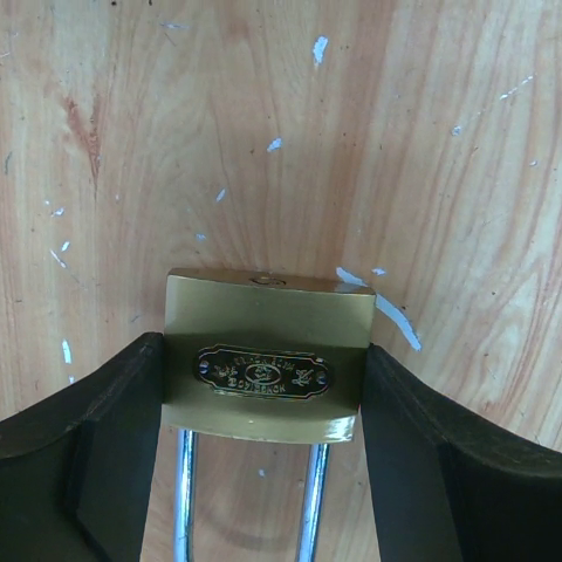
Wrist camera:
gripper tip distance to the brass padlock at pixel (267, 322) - 0.017 m.
